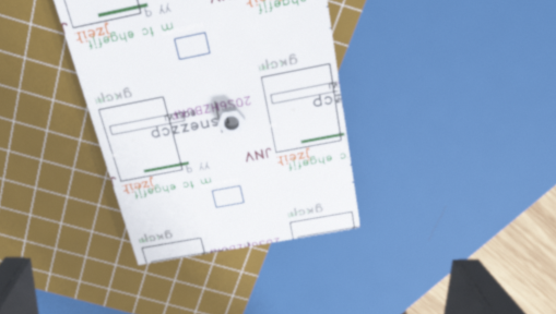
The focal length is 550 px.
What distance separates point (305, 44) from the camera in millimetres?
282

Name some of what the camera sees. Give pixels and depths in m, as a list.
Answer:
- nut [231,129]: 0.293 m
- book [201,48]: 0.279 m

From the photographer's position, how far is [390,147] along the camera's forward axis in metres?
0.323

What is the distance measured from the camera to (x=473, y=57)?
0.305 meters

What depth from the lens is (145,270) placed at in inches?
13.64

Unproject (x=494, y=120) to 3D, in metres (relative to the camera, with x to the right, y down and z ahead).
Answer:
(0.119, -0.021, 0.321)

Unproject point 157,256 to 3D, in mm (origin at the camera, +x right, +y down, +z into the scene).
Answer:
(-72, 59, 329)

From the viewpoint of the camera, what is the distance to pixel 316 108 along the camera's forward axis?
0.975ft

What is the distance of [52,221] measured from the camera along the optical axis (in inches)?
12.92

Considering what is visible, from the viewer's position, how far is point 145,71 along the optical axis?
282 mm

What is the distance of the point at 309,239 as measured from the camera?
34.5 centimetres
